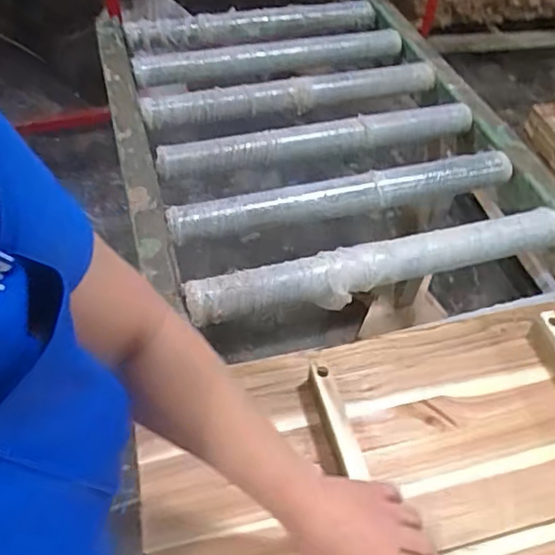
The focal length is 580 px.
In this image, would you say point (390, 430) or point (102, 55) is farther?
point (102, 55)

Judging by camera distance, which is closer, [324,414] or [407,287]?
[324,414]

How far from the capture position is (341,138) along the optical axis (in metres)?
1.016

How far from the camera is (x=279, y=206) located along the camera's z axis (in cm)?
88.6

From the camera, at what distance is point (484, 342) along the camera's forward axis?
726 mm

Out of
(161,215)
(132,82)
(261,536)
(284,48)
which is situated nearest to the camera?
(261,536)

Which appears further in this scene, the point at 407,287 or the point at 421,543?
the point at 407,287

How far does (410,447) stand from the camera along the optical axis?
2.092 ft

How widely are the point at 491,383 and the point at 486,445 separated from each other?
0.080m

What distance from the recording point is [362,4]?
1274mm

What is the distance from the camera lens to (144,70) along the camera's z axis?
43.68 inches

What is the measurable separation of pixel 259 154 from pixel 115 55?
0.365 metres

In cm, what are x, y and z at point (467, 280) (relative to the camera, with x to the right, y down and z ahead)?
(57.5, 0.7, 174.7)

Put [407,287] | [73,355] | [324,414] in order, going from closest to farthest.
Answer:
[73,355] < [324,414] < [407,287]

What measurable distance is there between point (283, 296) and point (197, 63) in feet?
1.847

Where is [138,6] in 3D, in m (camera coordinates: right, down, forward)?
(-0.473, -0.925, 1.909)

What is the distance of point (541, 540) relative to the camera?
584 mm

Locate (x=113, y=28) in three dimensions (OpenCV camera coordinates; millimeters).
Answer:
(-331, -502, 1134)

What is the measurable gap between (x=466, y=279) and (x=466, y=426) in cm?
115.5

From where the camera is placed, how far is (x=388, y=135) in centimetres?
106.8

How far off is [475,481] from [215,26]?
101.3 cm

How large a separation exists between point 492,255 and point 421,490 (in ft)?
1.295

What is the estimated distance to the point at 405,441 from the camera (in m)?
0.641
